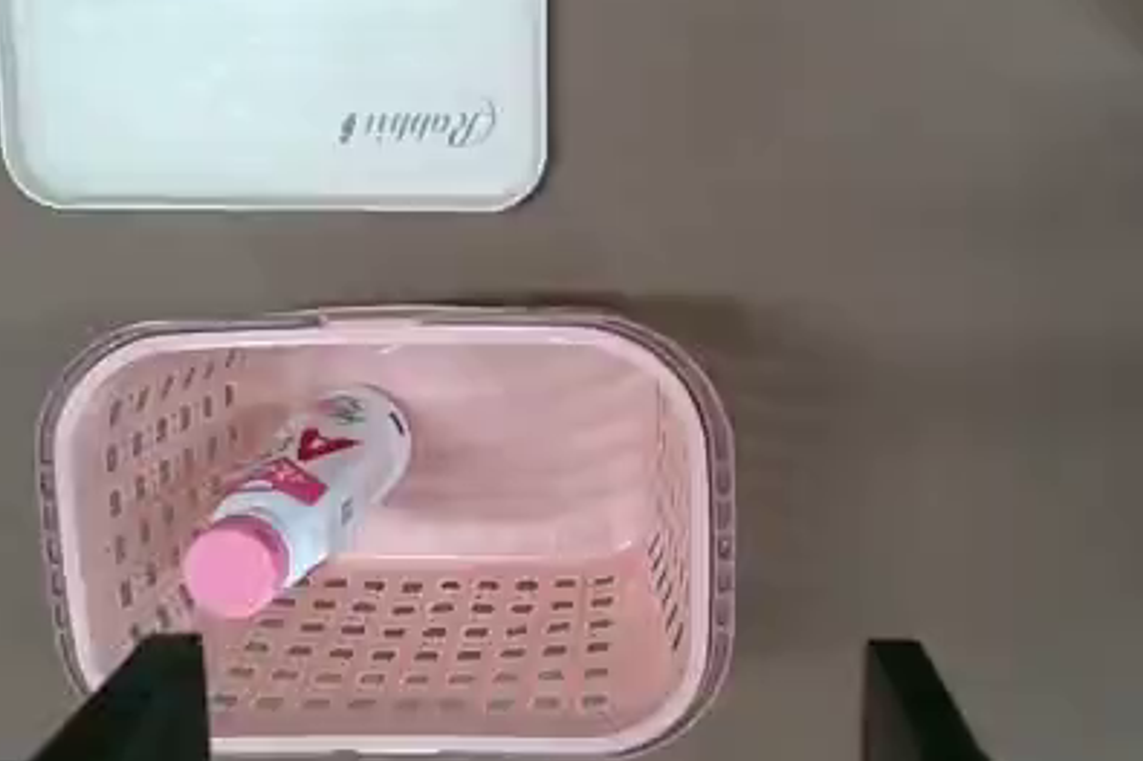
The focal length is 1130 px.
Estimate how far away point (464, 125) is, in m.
0.623
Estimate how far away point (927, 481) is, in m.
0.644
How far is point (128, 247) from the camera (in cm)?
64.3
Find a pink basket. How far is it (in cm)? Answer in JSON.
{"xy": [533, 591], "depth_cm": 62.9}
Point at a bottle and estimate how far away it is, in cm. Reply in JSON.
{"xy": [290, 507], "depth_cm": 48.7}
